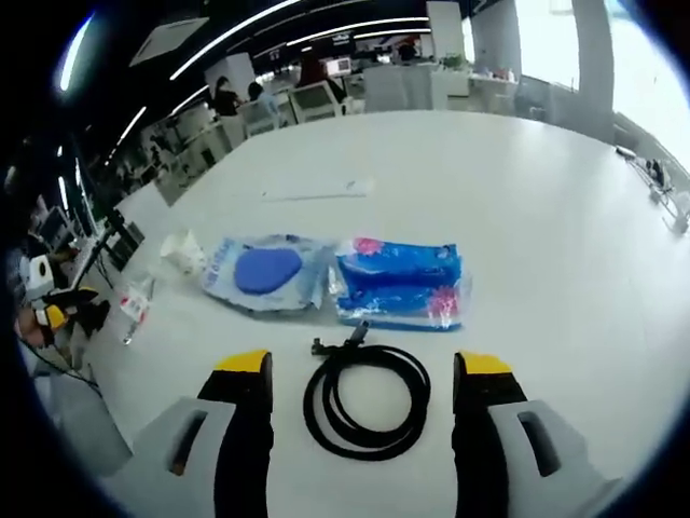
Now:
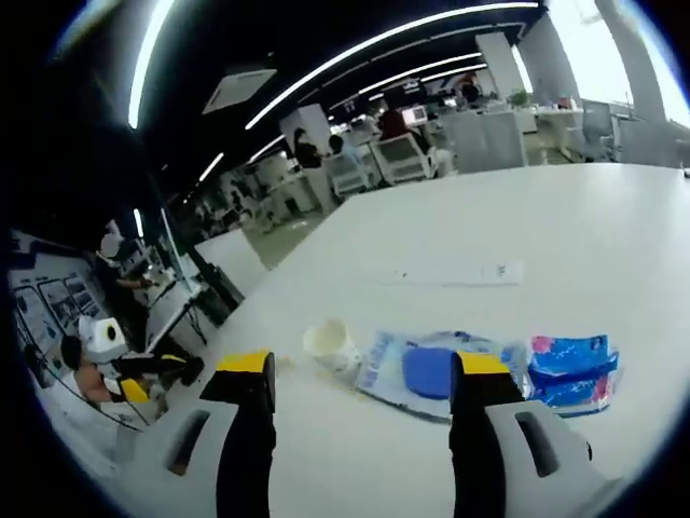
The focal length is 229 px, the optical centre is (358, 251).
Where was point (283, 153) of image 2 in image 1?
[205, 104]
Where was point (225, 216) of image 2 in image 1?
[144, 173]
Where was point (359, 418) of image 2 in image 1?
[201, 318]
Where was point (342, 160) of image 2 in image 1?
[257, 107]
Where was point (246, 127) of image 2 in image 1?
[171, 78]
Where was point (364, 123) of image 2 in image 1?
[291, 74]
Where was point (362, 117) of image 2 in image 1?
[290, 67]
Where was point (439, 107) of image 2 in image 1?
[371, 63]
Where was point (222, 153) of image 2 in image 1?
[145, 107]
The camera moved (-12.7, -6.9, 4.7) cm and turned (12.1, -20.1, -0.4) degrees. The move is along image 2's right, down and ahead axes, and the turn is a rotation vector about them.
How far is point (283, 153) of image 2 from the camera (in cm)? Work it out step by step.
Match in image 1: (205, 104)
Lens distortion: too large to triangulate
Estimated depth ≈ 503.5 cm
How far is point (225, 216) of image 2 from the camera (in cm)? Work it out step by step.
Match in image 1: (144, 173)
Lens distortion: too large to triangulate
Estimated depth ≈ 464.2 cm
